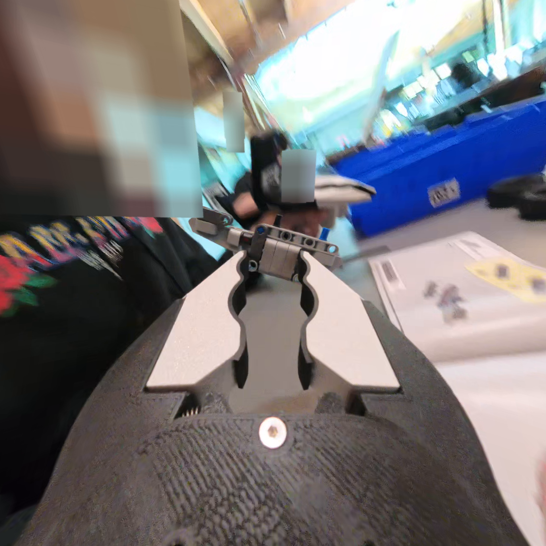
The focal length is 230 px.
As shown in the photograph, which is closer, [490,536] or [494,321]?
[490,536]

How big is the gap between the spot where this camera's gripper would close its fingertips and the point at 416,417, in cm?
11.4

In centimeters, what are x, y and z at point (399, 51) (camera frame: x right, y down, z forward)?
(225.9, -396.5, 410.3)

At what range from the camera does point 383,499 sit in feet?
0.134

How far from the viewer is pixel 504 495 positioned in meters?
0.101

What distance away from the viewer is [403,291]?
0.825 ft

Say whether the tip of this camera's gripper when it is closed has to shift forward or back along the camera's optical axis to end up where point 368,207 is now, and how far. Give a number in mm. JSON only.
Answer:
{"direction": "forward", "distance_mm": 241}

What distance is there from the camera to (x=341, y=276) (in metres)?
0.349

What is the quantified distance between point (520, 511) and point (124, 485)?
0.154 metres

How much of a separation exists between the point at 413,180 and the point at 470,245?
14.6 cm

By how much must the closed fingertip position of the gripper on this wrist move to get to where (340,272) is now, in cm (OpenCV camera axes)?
(10.7, 1.3, 21.3)

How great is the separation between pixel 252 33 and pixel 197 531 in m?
5.527

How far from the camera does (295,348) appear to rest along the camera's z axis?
0.250 m

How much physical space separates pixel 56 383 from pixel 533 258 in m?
0.462

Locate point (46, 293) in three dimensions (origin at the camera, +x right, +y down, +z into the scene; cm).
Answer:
(-21.9, 2.0, 22.2)

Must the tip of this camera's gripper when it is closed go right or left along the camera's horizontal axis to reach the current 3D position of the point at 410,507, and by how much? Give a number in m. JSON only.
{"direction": "right", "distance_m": 0.024}

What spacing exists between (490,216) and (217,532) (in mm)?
434

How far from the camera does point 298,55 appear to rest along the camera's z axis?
4188mm

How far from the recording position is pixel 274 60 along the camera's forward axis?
4.187m

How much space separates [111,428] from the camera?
0.176 feet

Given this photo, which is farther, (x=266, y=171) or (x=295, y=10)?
(x=295, y=10)

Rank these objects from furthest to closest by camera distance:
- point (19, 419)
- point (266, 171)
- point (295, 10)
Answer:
point (295, 10)
point (266, 171)
point (19, 419)

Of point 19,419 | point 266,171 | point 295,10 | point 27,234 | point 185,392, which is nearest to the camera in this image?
point 185,392

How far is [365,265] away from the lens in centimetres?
34.9

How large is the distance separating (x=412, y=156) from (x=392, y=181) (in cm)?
24.9

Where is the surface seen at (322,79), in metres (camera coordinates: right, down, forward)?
(0.946, -3.695, 4.368)
